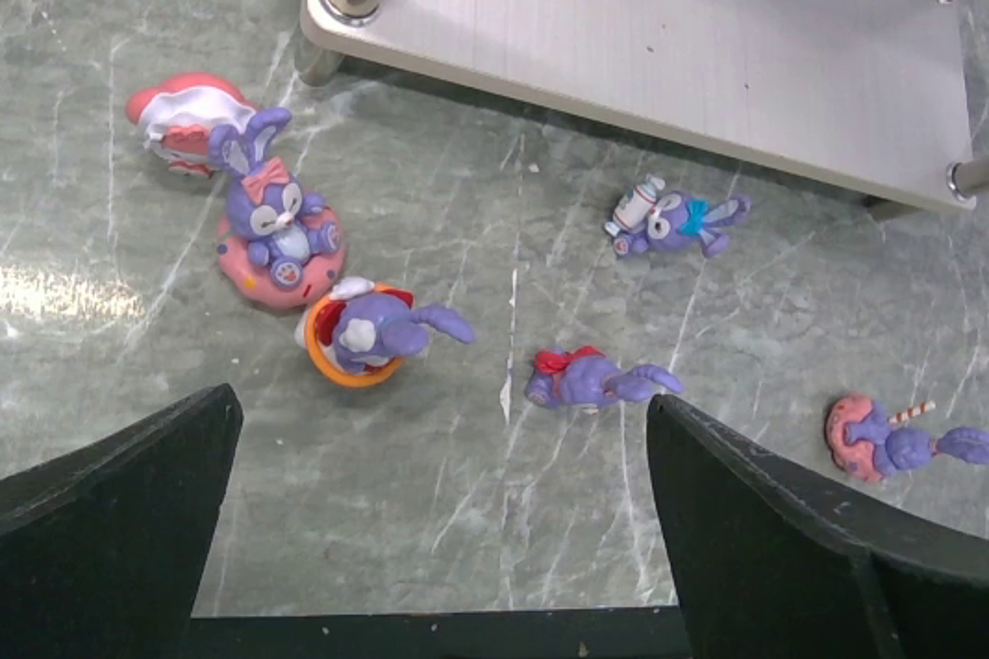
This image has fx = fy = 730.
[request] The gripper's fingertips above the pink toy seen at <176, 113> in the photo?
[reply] No.
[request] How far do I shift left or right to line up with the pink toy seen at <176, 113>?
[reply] For the pink toy seen at <176, 113>: 0.117 m to the left.
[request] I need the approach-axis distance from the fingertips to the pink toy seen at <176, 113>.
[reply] Approx. 0.173 m.
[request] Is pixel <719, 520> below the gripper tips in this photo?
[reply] Yes.
